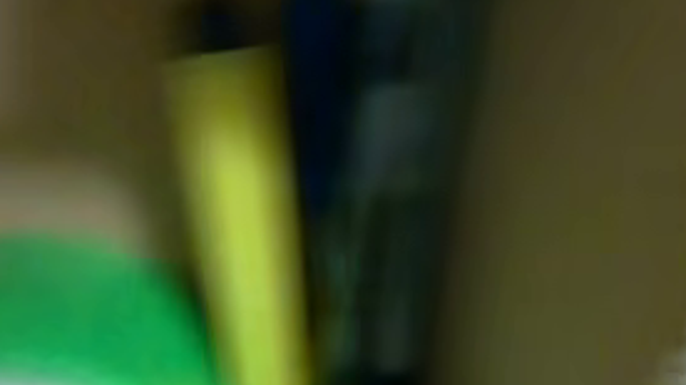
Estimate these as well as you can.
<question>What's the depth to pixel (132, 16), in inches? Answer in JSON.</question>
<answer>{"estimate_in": 6.2}</answer>
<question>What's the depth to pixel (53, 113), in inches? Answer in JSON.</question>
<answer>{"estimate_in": 6.3}</answer>
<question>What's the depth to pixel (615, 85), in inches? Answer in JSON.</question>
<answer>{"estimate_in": 6.9}</answer>
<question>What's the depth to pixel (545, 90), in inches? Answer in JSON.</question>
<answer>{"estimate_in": 6.8}</answer>
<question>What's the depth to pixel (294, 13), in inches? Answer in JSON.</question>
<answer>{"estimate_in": 6.3}</answer>
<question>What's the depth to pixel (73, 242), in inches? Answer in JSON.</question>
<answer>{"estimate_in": 6.7}</answer>
